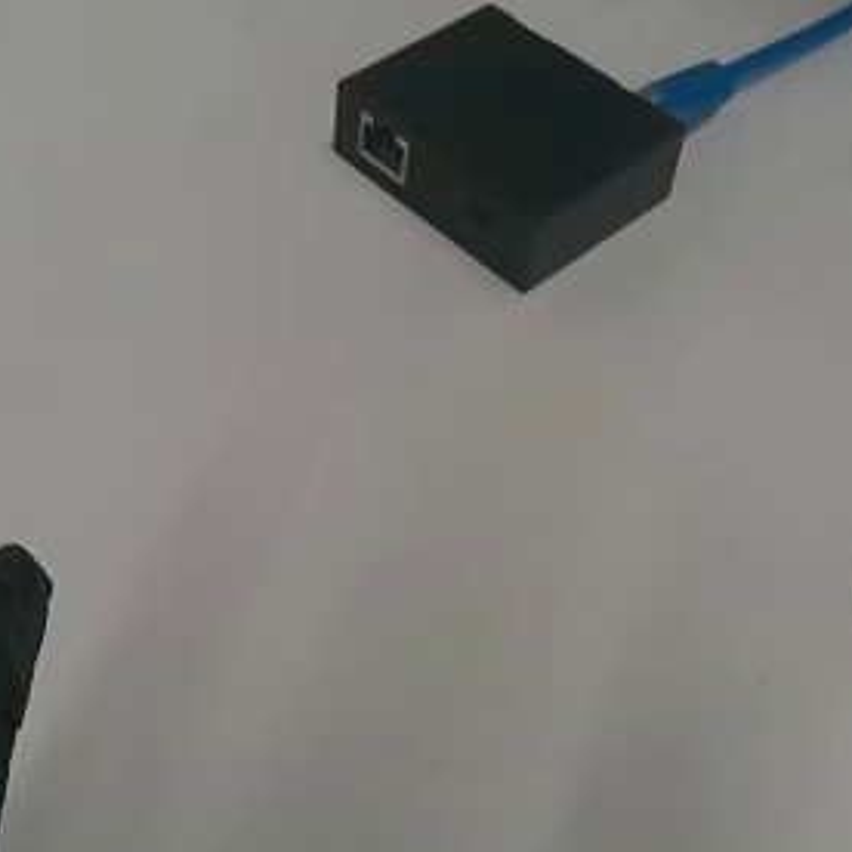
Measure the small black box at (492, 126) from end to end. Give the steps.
Actual size ~ 5.6 cm
Edge pixels: (396, 55), (621, 223)
Apparent size = sqrt((621 - 396)**2 + (223 - 55)**2) = 281 px
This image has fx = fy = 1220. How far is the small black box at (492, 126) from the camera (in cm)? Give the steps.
Distance from the camera = focal length * actual size / apparent size = 1220 * 5.6 / 281 = 24.3 cm
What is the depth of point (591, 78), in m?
0.240
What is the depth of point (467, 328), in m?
0.224
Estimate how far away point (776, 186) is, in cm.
24.8
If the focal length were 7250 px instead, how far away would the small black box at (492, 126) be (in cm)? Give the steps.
Distance from the camera = focal length * actual size / apparent size = 7250 * 5.6 / 281 = 144.5 cm
